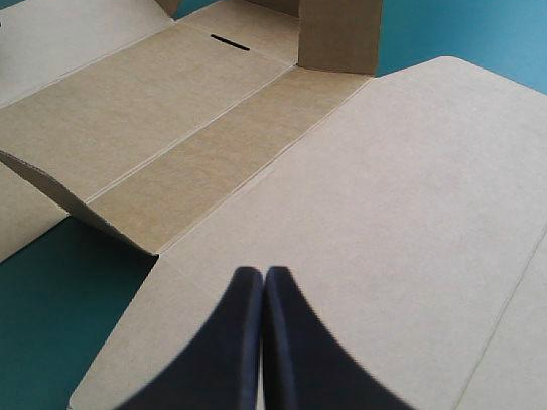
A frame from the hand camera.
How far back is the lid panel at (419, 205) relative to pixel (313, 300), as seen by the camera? 6.0 cm
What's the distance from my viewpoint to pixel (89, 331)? 29.6 cm
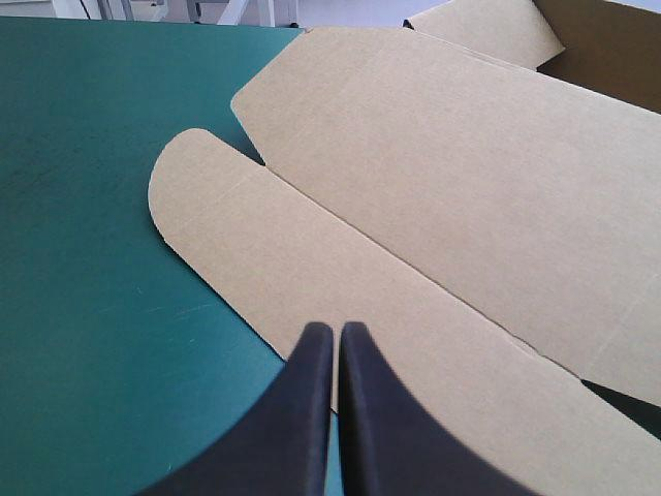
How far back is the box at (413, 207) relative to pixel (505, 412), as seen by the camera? 8.9 cm
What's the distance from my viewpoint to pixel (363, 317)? 31.9 cm
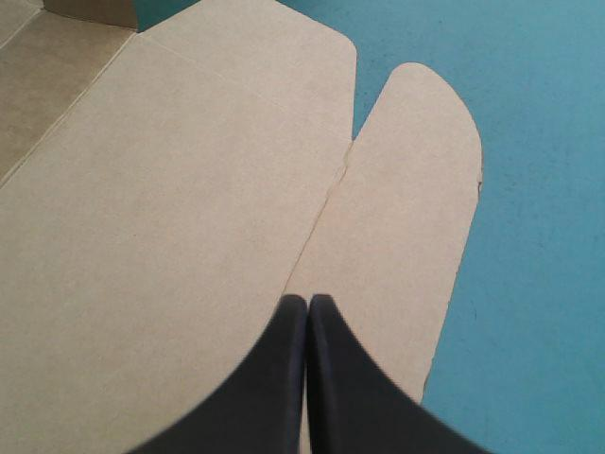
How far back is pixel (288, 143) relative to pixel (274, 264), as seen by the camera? 4.7 cm
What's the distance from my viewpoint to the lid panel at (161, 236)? 30.2 cm
